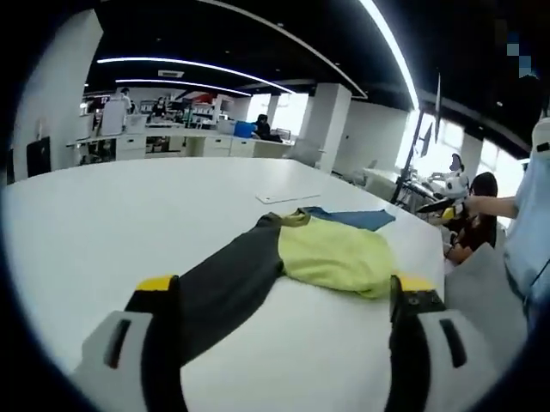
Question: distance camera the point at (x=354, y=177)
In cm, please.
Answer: 332.0 cm

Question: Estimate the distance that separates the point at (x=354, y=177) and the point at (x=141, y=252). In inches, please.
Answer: 139.4 in

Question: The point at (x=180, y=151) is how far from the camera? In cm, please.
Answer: 393.7 cm

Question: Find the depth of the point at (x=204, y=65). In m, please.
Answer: 3.469 m

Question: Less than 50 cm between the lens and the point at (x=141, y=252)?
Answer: yes

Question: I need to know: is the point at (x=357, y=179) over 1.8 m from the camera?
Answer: yes

